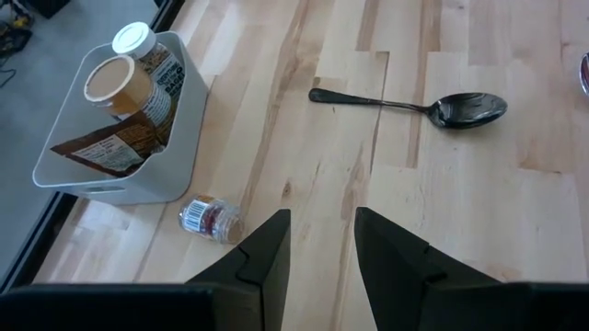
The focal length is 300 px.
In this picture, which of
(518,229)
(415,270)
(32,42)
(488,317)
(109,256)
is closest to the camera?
(488,317)

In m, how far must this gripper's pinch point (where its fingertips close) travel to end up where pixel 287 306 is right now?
0.194

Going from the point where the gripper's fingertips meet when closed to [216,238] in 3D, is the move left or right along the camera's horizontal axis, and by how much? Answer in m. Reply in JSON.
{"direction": "left", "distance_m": 0.088}

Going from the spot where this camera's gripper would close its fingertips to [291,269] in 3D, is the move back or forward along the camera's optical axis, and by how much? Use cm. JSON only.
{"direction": "forward", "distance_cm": 17.4}

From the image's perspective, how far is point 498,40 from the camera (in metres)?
0.337

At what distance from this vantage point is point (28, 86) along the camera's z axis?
7.118ft

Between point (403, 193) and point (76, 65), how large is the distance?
8.630ft

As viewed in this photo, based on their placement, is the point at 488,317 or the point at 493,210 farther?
the point at 493,210

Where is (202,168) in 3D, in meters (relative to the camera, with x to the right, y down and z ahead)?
(-0.114, 0.001, 0.358)

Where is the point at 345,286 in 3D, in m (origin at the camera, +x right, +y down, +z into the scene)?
(0.043, 0.106, 0.266)

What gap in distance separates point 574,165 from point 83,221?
52.7cm

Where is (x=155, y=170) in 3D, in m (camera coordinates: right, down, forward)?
(-0.141, 0.002, 0.296)

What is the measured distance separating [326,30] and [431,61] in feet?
0.481

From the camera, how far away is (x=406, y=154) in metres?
0.305

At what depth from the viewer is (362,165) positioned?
0.312 metres

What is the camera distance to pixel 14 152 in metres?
1.891

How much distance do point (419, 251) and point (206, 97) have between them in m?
0.383

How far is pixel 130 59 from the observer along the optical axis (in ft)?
0.963

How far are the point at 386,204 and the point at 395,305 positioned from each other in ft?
0.734

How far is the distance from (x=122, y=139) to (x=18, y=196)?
2022 mm

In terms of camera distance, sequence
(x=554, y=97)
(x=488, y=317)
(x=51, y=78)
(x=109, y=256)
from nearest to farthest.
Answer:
(x=488, y=317) → (x=554, y=97) → (x=109, y=256) → (x=51, y=78)

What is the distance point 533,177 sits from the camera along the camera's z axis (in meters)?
0.267

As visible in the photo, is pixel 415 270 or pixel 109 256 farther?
pixel 109 256

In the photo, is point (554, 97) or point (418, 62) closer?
point (554, 97)

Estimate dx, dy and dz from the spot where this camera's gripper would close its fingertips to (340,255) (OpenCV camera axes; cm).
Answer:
(3.0, 6.2, 16.9)

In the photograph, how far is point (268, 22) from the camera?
443 millimetres

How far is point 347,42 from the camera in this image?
0.389 meters
